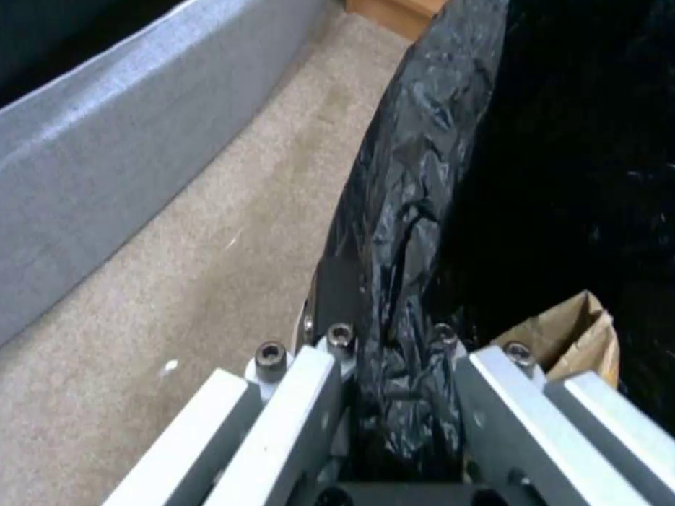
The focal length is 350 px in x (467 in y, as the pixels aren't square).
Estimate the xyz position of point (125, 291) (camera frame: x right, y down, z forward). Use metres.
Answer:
(-0.283, 0.038, 0.467)

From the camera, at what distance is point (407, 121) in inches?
4.43

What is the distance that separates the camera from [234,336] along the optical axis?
45.6 centimetres

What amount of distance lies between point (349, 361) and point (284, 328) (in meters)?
0.383

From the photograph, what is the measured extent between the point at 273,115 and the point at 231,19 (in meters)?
0.169

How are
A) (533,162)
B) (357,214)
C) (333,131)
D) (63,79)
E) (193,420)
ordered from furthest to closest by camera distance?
(333,131)
(63,79)
(533,162)
(357,214)
(193,420)

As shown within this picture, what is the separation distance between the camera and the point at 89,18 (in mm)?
363

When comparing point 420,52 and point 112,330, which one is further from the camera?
point 112,330

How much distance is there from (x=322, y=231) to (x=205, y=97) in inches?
8.66

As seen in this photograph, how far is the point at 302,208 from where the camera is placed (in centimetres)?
55.4

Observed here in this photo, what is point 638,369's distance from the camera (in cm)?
20.5

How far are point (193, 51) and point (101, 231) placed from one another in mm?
210

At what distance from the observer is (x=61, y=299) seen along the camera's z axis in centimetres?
44.9

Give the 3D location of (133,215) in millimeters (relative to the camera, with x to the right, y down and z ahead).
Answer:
(-282, -39, 483)

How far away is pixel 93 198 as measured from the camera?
0.418 metres

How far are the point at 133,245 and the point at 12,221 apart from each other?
147 mm

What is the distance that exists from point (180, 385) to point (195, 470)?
1.325ft

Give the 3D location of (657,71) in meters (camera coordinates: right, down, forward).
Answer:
(0.152, -0.065, 0.165)

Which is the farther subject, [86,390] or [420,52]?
[86,390]

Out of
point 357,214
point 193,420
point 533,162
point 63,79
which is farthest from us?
point 63,79

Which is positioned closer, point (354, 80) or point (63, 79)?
point (63, 79)

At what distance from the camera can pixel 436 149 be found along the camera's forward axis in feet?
0.358

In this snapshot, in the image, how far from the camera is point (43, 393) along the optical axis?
0.404 metres
